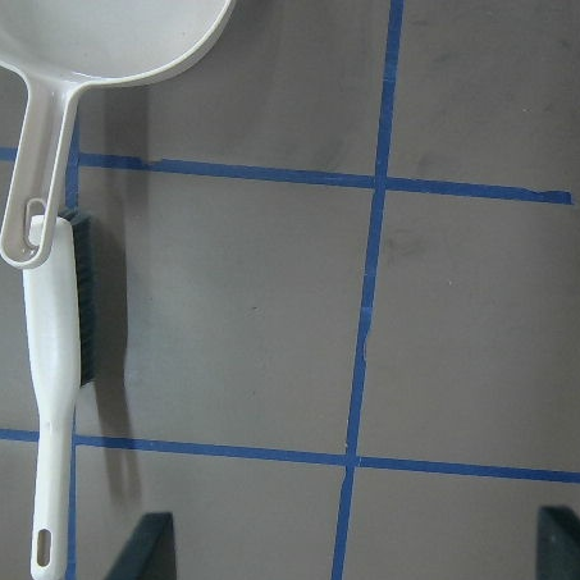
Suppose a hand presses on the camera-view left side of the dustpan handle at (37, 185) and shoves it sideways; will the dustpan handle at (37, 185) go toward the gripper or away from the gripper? Toward the gripper.
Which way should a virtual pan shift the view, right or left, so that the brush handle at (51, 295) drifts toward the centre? Left.
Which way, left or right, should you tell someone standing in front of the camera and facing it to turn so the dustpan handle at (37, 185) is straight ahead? Right.
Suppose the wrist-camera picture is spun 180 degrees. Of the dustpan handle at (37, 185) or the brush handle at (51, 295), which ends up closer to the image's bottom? The dustpan handle.
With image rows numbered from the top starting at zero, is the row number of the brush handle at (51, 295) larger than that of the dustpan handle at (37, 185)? Yes.
